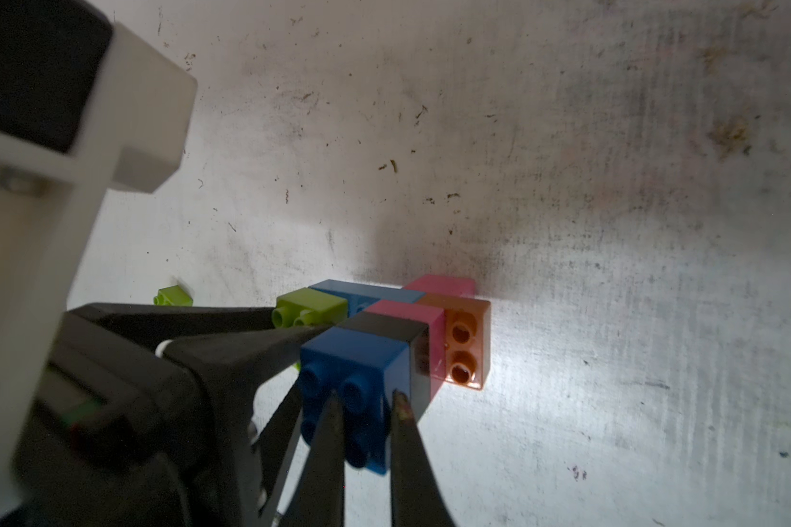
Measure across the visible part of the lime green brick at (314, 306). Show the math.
Actual size: about 3.9 cm
Endpoints: (274, 309), (347, 304)
Apparent size = sqrt((347 - 274)^2 + (309 - 304)^2) = 73 px
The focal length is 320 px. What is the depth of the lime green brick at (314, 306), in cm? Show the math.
Depth = focal length * actual size / apparent size = 320 * 3.9 / 73 = 17.1 cm
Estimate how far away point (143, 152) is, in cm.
8.5
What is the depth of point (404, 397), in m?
0.093
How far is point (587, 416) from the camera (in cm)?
16.7
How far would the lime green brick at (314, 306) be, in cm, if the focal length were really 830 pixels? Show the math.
Depth = focal length * actual size / apparent size = 830 * 3.9 / 73 = 44.3 cm
